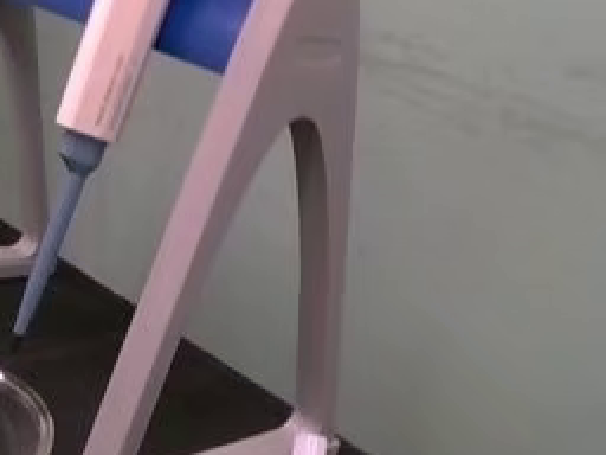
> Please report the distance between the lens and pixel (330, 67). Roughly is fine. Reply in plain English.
About 40 centimetres.
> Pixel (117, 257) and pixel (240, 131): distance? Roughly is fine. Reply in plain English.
About 78 centimetres, straight-line.
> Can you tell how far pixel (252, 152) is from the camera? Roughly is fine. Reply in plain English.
I'd say 39 centimetres.
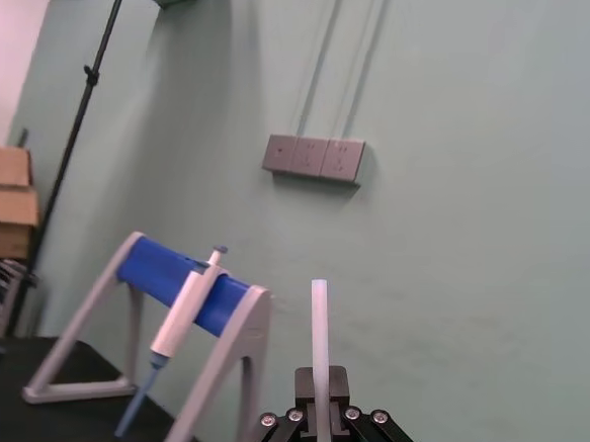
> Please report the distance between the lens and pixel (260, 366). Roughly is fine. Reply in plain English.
About 48 centimetres.
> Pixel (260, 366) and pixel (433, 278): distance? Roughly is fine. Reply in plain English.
About 38 centimetres, straight-line.
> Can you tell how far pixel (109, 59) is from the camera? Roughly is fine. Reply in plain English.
I'd say 170 centimetres.
